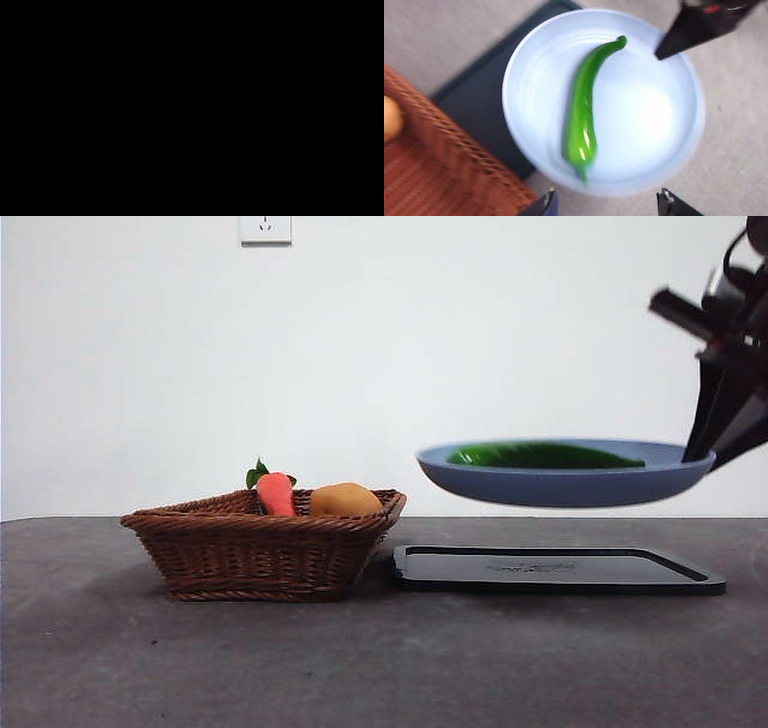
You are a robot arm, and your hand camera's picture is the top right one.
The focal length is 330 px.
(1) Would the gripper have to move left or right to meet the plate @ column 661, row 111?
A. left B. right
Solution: B
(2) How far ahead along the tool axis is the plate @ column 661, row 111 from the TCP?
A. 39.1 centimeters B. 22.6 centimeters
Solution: B
